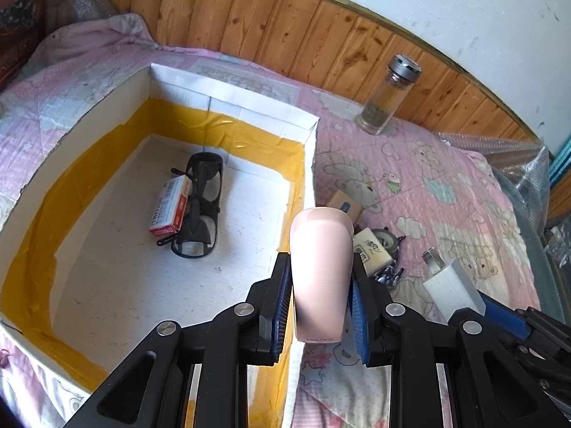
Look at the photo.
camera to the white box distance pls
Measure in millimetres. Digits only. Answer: 267
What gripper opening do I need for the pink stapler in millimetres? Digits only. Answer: 23
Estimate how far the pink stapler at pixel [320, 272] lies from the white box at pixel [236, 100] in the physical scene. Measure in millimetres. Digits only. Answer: 238
